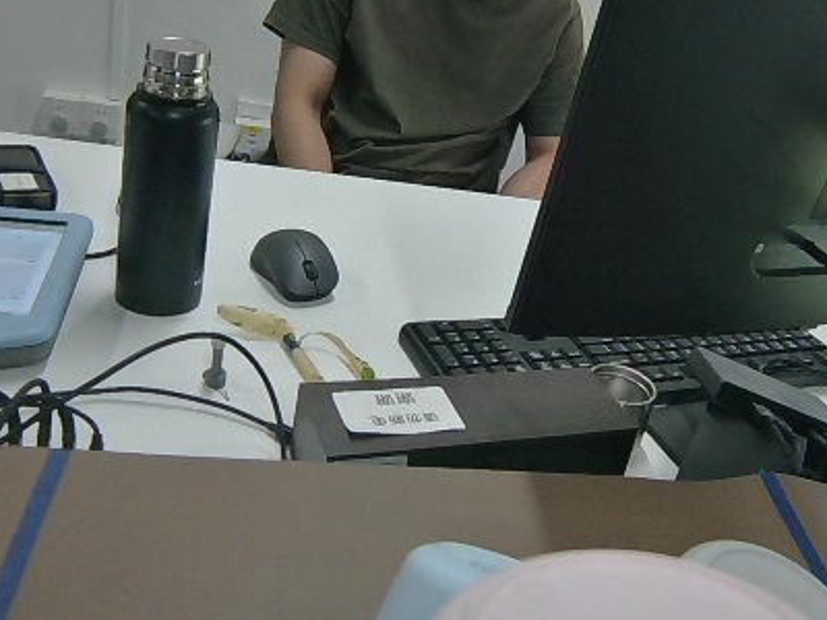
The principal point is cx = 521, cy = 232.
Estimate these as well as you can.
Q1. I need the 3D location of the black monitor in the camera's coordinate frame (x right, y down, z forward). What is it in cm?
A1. (16.9, -12.8, 58.8)

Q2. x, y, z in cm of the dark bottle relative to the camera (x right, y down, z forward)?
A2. (-27.0, -9.0, 74.0)

